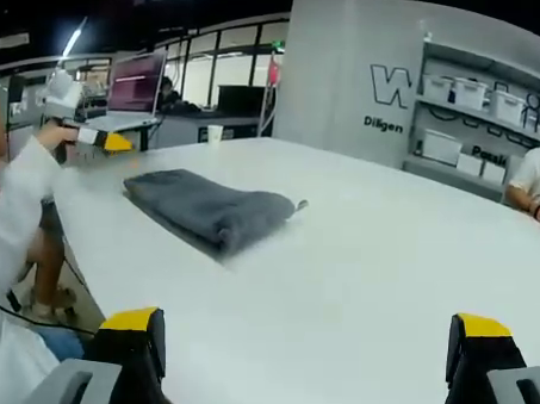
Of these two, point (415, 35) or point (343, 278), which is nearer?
point (343, 278)

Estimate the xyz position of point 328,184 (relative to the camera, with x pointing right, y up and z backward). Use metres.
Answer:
(0.175, 0.054, -0.741)

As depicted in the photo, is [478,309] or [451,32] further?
[451,32]

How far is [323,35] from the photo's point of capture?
2506 millimetres

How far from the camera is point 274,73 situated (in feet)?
9.235

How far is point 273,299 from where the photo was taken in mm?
284

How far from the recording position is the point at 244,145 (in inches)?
45.93

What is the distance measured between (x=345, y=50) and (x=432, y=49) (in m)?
1.047

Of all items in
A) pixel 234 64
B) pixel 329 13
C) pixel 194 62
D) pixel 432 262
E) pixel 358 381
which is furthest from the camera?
pixel 194 62

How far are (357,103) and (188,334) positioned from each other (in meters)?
2.965

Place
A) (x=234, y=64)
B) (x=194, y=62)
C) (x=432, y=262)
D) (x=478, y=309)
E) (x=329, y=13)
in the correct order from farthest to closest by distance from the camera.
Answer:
(x=194, y=62), (x=234, y=64), (x=329, y=13), (x=432, y=262), (x=478, y=309)

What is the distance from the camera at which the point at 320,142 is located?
115.95 inches

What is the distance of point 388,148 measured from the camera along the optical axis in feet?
8.523

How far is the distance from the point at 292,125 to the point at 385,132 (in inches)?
45.18

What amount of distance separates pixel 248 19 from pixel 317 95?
233.1cm

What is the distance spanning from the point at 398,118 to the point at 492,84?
1.235 meters

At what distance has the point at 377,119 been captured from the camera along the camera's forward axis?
2587mm

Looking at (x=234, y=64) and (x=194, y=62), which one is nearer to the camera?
(x=234, y=64)

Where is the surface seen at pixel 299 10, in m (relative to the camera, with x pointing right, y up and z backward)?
(0.303, 2.463, -2.532)

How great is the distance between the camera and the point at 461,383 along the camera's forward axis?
50mm

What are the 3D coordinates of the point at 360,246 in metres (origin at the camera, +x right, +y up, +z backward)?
(0.157, -0.078, -0.416)

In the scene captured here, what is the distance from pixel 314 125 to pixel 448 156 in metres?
1.606

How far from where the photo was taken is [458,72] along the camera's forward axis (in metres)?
1.849
